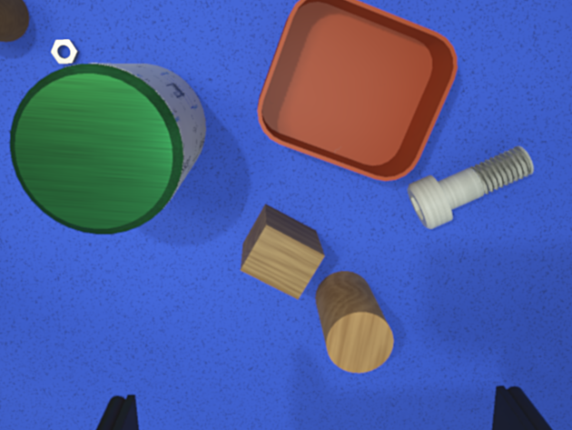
### dist the bolt at 466,185 to the block at 281,252? [inches] Return JSON.
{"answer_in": 4.7}

### is the cylinder at 352,323 behind pixel 203,288 depth-wise
Return JSON.
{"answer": false}

### Any idea how far the nut at 58,54 is from the can at 106,144? [inches] Return JSON.
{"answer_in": 4.9}

### Is pixel 487,174 nearer than 30 in to the camera or not? Return JSON.
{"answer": true}

### Which is further off, the bolt at 466,185 or the can at 106,144? Return JSON.
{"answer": "bolt"}

